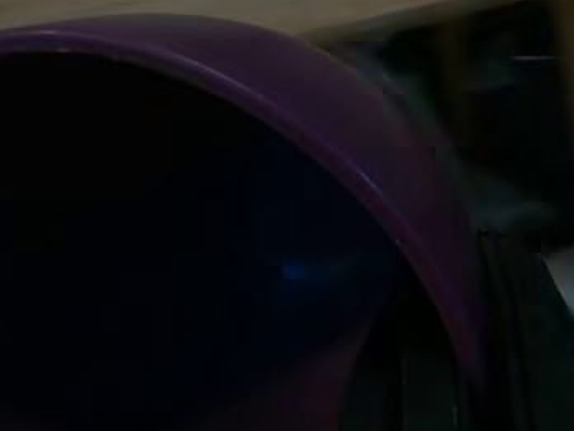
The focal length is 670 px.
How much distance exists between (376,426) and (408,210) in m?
0.022

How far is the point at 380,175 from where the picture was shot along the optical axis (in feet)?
0.222

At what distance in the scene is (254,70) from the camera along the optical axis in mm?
70

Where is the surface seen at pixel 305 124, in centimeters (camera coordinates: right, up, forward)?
(0.2, 0.9, 6.5)

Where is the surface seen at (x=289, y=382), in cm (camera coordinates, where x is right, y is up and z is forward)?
(0.1, -3.4, 14.3)

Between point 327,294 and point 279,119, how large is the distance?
0.091 metres

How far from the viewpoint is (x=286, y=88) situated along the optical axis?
6.9 cm

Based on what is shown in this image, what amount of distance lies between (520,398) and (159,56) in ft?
0.165

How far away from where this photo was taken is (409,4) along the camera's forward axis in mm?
461

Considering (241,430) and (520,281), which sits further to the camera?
(241,430)

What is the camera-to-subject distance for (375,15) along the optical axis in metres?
0.459

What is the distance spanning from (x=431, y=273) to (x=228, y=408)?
8.1 centimetres

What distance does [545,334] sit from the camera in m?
0.073

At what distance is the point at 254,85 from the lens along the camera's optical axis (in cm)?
6.6

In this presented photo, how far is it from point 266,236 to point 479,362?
8.6cm

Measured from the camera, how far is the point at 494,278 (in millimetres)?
81

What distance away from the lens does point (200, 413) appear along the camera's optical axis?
5.34 inches

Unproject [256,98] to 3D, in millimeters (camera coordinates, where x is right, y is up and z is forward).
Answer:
(-3, 11, 65)
